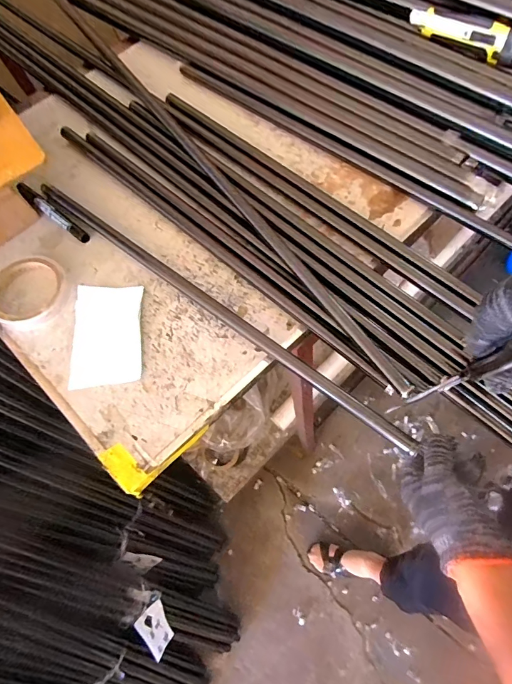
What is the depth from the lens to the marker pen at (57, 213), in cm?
51.3
